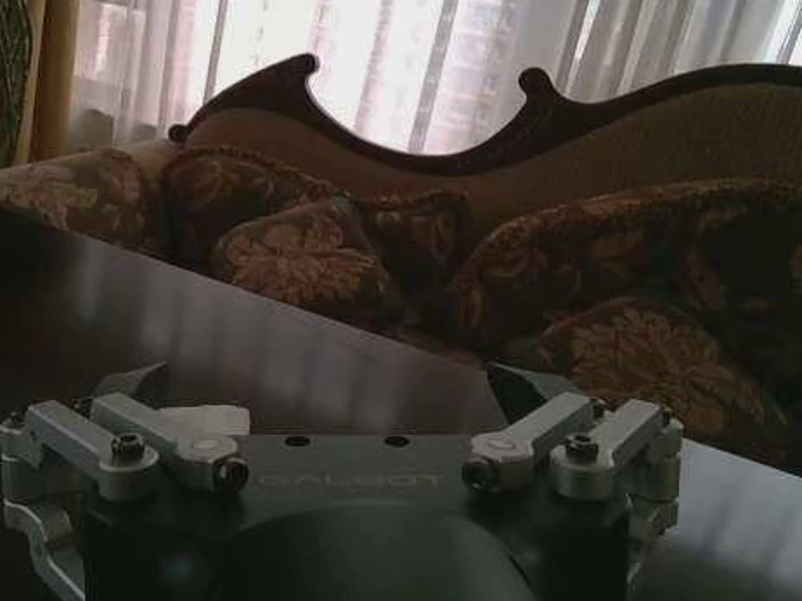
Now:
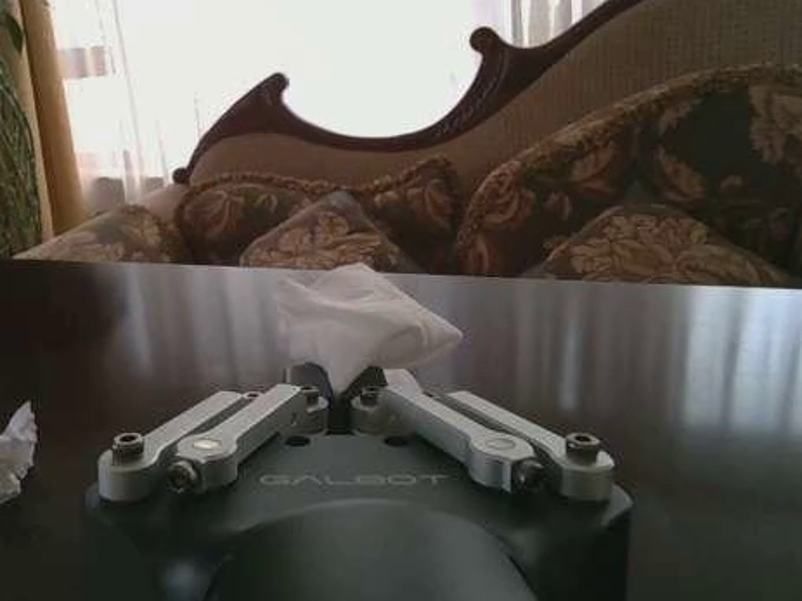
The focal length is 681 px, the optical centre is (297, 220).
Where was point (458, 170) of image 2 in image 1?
[472, 210]
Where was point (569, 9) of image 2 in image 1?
[620, 74]
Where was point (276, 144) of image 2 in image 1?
[288, 128]
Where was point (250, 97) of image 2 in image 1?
[272, 71]
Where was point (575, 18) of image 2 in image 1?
[628, 85]
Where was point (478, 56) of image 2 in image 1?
[523, 96]
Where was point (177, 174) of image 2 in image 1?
[174, 130]
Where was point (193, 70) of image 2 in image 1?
[218, 26]
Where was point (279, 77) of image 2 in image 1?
[309, 58]
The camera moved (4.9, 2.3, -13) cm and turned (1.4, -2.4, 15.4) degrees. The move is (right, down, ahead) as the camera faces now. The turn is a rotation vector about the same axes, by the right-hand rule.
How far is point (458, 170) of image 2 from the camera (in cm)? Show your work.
In image 1: (472, 210)
Lens distortion: small
Without the rotation = (472, 210) rotated by (-1.4, 2.4, -15.4) degrees = (495, 176)
Shift in x = 495 - 458 = 37 px
Pixels from centre = 495 - 297 = 198 px
Depth = (focal length * move right - pixels from centre * move ahead) / shift = (681 * 4.9 - 198 * (-13)) / 37 = (3336.9 - (-2574)) / 37 = 5910.9 / 37 = 159.8 cm
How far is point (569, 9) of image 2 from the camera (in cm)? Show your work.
In image 1: (620, 74)
Lens distortion: small
Without the rotation = (620, 74) rotated by (-1.4, 2.4, -15.4) degrees = (604, 3)
Shift in x = 604 - 569 = 35 px
Pixels from centre = 604 - 297 = 307 px
Depth = (focal length * move right - pixels from centre * move ahead) / shift = (681 * 4.9 - 307 * (-13)) / 35 = (3336.9 - (-3991)) / 35 = 7327.9 / 35 = 209.4 cm
